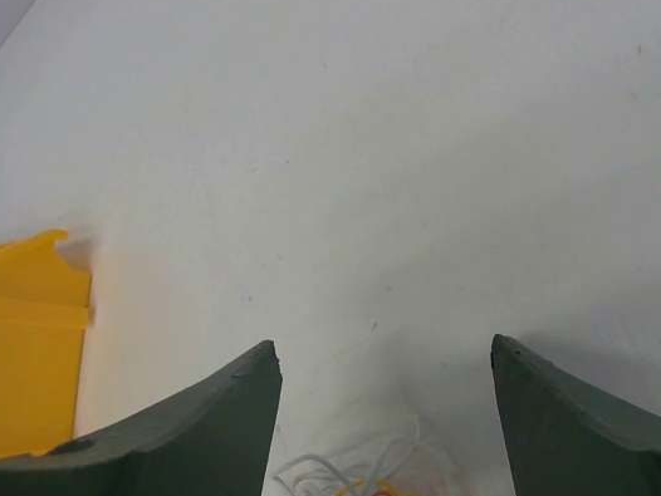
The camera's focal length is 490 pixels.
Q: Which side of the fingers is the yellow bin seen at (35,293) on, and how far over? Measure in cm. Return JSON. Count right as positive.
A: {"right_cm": -21.8}
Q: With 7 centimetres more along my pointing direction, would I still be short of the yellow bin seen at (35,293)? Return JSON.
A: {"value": true}
